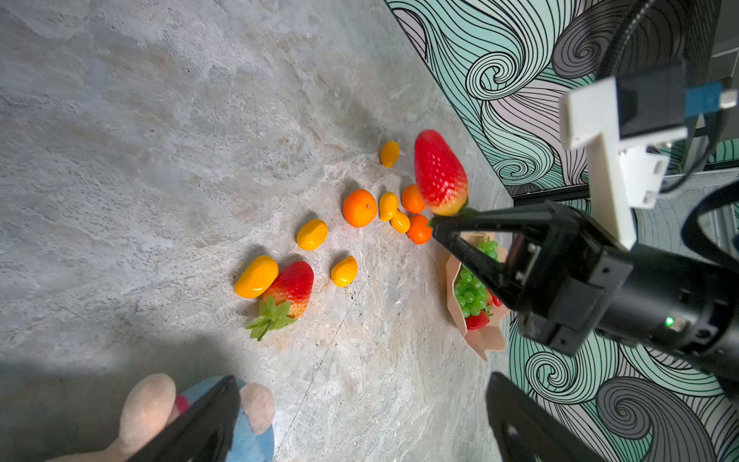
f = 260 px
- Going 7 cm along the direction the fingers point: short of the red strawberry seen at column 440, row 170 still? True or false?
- true
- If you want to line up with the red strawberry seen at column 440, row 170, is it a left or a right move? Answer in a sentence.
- For alignment with the red strawberry seen at column 440, row 170, the direction of travel is right.
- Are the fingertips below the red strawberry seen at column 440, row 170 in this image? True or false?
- True.
